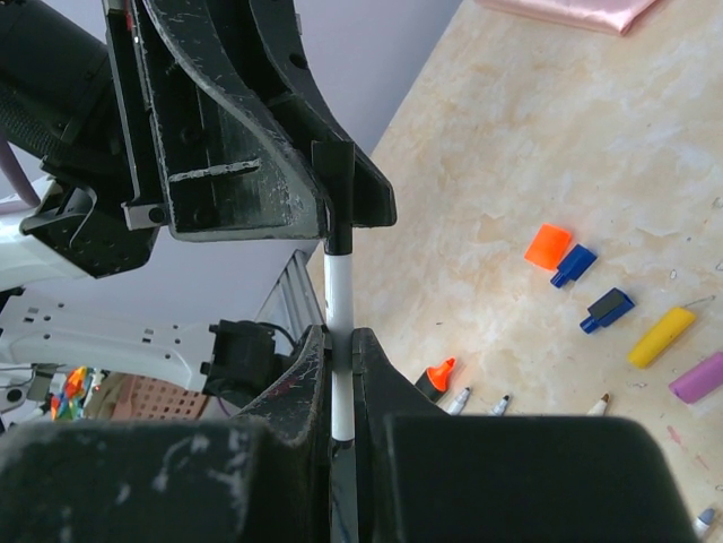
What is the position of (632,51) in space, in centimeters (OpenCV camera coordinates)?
(21.2, -17.5, 34.2)

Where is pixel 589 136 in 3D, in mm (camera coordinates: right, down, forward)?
(181, -110, 348)

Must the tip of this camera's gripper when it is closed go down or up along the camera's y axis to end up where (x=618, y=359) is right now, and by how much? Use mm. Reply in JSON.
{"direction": "down", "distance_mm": 32}

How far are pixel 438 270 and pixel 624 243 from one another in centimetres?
18.4

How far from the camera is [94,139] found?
23.3 cm

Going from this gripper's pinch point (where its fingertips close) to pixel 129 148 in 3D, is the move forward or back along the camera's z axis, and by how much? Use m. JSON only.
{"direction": "forward", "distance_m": 0.023}

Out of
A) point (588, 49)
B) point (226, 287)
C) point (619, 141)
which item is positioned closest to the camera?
point (619, 141)

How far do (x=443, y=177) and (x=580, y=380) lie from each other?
0.283 m

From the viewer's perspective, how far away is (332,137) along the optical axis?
5.52 inches

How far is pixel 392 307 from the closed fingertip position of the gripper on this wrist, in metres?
0.350

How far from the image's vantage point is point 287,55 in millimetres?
165

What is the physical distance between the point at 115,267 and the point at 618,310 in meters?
0.328

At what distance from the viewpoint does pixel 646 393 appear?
0.252 metres

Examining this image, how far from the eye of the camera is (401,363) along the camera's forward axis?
1.475 ft

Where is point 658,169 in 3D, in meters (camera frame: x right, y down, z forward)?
(0.198, -0.071, 0.292)

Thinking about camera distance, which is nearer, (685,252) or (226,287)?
(685,252)

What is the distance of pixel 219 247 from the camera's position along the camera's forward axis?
30.50 inches

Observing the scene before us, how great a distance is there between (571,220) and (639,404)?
143mm

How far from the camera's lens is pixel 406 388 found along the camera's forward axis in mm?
93

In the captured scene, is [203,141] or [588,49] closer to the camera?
[203,141]

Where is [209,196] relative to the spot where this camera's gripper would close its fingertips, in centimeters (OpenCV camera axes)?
(-5.4, -5.0, 2.0)

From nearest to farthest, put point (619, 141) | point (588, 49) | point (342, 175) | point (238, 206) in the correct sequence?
point (342, 175) < point (238, 206) < point (619, 141) < point (588, 49)

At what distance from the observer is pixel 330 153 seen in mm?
121

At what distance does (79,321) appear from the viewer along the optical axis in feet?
1.416

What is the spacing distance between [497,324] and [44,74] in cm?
33.2

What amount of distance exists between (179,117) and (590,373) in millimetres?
276

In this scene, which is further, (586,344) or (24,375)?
(24,375)
